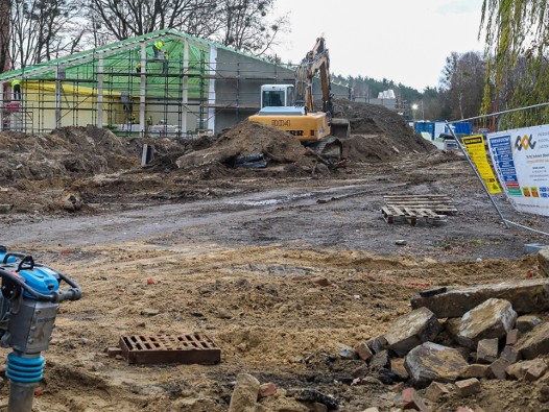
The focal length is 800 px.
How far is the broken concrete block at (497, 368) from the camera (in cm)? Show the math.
Endpoints: (500, 357), (500, 379)
Real span ≈ 13.8 cm
Span in the image = 379 - 357 = 22 px
Depth = focal length * real span / span in the image = 800 * 13.8 / 22 = 501.8 cm
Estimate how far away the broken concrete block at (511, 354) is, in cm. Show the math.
Endpoints: (500, 357), (520, 357)
Real span ≈ 12.8 cm
Span in the image = 520 - 500 = 20 px
Depth = focal length * real span / span in the image = 800 * 12.8 / 20 = 512.0 cm
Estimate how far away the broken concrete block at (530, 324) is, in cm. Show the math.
Endpoints: (515, 327), (539, 317)
Real span ≈ 18.1 cm
Span in the image = sqrt((539 - 515)^2 + (327 - 317)^2) = 26 px
Depth = focal length * real span / span in the image = 800 * 18.1 / 26 = 556.9 cm
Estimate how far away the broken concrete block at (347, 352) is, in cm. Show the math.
Endpoints: (338, 352), (357, 352)
Real span ≈ 13.6 cm
Span in the image = 357 - 338 = 19 px
Depth = focal length * real span / span in the image = 800 * 13.6 / 19 = 572.6 cm
